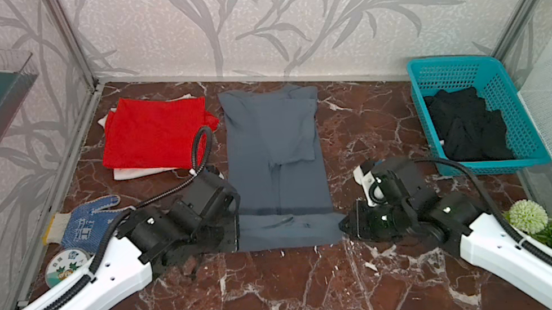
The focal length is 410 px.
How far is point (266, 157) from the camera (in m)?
1.054
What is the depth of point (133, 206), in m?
0.577
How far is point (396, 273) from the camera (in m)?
0.875
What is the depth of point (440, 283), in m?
0.864
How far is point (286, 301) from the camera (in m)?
0.840
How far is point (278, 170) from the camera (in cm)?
103.4
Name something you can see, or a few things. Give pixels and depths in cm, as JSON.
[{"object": "teal plastic basket", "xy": [498, 88], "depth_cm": 111.5}, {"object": "black t-shirt in basket", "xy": [463, 123], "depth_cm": 106.7}]
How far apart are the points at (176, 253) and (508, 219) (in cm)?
65.5
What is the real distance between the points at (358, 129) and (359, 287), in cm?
42.1
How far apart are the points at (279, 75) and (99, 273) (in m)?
0.890
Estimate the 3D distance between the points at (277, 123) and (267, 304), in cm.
45.4
